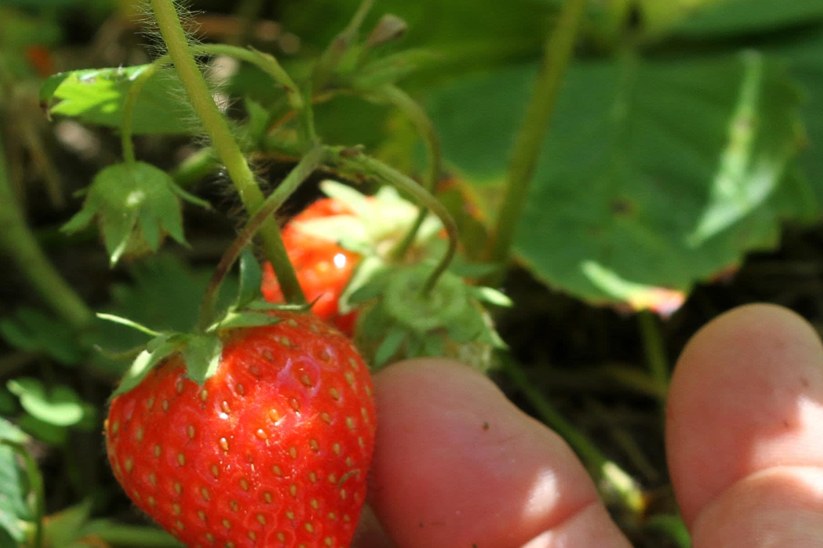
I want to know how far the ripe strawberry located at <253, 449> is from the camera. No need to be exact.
225 mm
